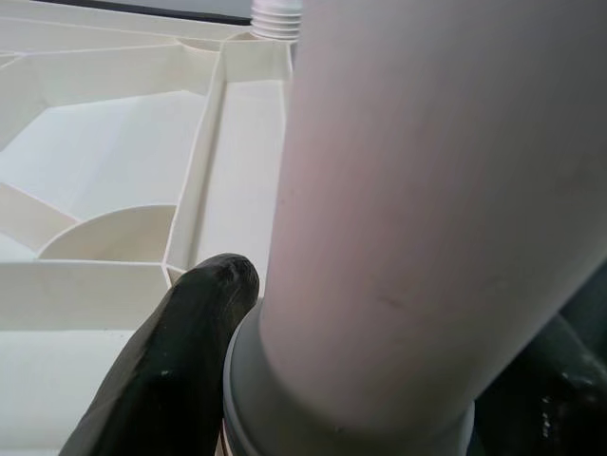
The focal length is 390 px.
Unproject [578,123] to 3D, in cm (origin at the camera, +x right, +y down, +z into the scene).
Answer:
(2.7, -1.0, 3.7)

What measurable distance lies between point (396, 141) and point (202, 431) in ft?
0.161

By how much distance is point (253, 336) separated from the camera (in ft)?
0.220

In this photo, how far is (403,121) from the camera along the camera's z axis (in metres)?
0.041

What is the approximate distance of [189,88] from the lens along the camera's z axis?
0.309 m

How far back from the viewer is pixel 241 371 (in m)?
0.063

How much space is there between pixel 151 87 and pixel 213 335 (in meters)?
0.288

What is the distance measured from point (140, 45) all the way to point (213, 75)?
71 mm

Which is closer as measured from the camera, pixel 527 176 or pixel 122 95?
pixel 527 176

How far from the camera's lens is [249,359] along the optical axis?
0.208ft

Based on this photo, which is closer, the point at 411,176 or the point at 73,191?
the point at 411,176

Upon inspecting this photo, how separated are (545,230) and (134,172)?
21.5 centimetres

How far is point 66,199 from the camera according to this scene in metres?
0.183

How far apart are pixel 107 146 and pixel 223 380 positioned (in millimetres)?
220

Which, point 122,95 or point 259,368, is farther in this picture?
point 122,95

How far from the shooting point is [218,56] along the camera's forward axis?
30.7cm

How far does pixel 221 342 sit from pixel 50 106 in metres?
0.284

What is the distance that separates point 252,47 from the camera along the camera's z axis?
1.032 feet

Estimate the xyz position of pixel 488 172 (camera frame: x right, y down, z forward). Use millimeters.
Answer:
(19, -6, 40)

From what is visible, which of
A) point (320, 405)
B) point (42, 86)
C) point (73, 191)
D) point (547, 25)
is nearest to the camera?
point (547, 25)

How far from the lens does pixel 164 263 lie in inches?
4.94

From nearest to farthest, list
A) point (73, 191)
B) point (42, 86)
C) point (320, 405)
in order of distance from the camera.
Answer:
point (320, 405) → point (73, 191) → point (42, 86)

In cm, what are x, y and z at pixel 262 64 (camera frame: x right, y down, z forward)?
(-3.4, -13.7, 31.8)
